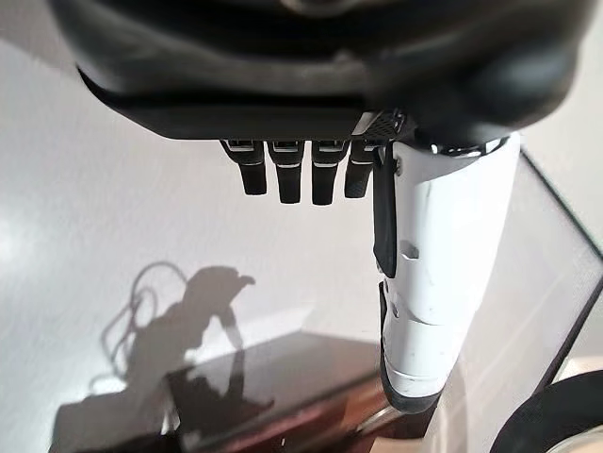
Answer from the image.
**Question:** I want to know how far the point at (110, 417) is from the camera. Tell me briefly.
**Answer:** The point at (110, 417) has a depth from the camera of 45.2 cm.

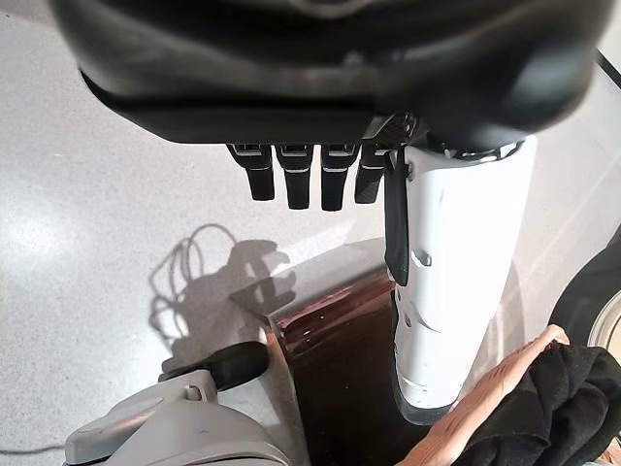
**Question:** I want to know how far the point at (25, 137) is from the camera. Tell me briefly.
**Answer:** The point at (25, 137) has a depth from the camera of 53.4 cm.

